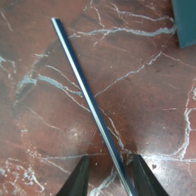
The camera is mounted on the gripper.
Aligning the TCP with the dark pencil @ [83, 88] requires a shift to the left.
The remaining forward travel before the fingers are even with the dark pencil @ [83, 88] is 0.9 inches.
